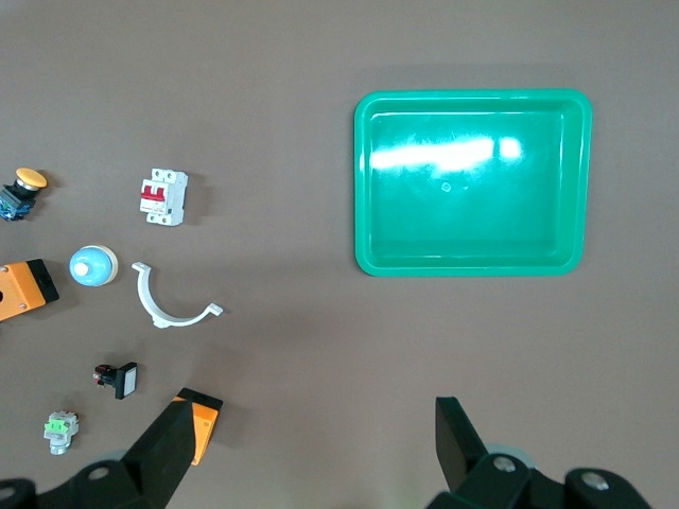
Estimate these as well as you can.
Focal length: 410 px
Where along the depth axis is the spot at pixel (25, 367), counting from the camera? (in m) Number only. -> 0.676
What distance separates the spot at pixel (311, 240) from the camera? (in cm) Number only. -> 63.2
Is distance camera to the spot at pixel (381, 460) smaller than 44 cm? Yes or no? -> No
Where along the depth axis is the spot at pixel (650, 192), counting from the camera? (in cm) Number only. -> 60.6
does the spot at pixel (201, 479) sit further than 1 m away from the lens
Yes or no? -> No
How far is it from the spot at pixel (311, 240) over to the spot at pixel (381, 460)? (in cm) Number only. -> 38.7
